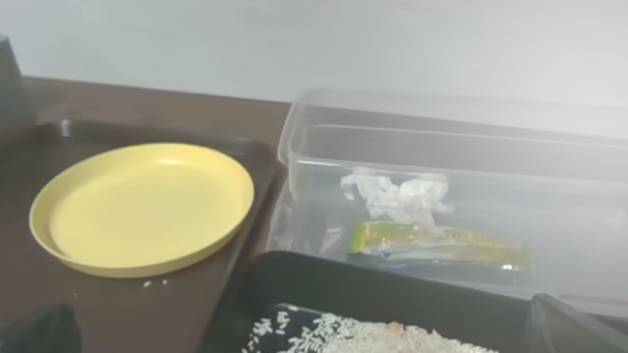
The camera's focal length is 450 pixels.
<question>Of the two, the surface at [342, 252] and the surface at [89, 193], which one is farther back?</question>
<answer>surface at [89, 193]</answer>
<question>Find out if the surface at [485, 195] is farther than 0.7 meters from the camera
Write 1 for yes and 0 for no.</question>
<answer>0</answer>
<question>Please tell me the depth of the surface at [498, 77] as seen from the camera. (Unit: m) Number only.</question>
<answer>0.551</answer>
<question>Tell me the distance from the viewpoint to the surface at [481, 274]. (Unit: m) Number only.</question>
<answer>0.346</answer>
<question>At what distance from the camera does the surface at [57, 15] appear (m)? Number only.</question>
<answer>0.613</answer>
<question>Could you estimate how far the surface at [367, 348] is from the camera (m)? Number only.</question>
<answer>0.280</answer>
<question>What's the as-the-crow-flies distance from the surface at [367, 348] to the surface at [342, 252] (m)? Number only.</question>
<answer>0.087</answer>
